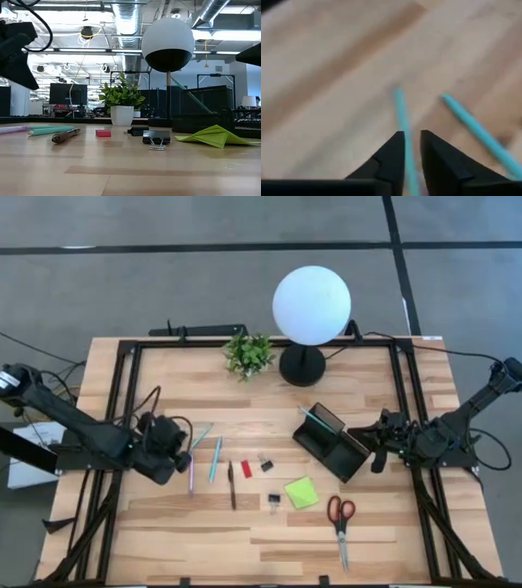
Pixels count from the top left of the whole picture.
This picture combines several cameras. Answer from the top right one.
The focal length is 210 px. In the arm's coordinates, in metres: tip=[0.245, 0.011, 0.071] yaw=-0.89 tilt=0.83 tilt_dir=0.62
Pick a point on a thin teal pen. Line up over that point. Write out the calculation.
Thin teal pen: at (405, 125)
Where the gripper would land: (400, 171)
Gap right in the image ~ 0.005 m
Gap up in the image ~ 0.046 m
Image right, in the arm's axes = (cos(yaw), sin(yaw)) = (cos(-0.89), sin(-0.89)) = (0.629, -0.777)
Image up, in the arm's axes = (-sin(yaw), cos(yaw)) = (0.777, 0.629)
Move = gap right * image right + gap up * image up = 0.005 * (0.629, -0.777) + 0.046 * (0.777, 0.629) = (0.039, 0.025) m
Goal = tip + move = (0.245, 0.011) + (0.039, 0.025) = (0.284, 0.036) m
Distance to move = sqrt(0.039**2 + 0.025**2) = 0.046 m
Lined up to begin with (within 0.02 m)? 0.046 >= 0.02, so no
